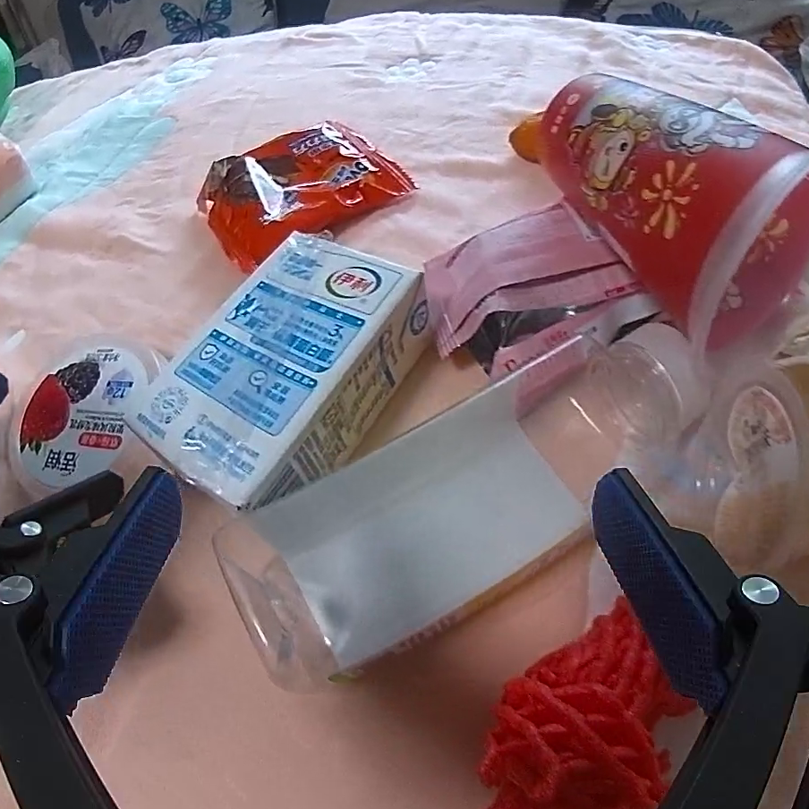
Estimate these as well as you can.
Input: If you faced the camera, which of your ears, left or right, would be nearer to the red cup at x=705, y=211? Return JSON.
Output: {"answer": "left"}
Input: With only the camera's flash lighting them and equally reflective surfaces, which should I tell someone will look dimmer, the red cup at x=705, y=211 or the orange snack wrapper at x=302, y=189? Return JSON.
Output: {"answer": "the orange snack wrapper"}
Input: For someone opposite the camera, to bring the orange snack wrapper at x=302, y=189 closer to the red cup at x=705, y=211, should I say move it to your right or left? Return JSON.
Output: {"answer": "left"}
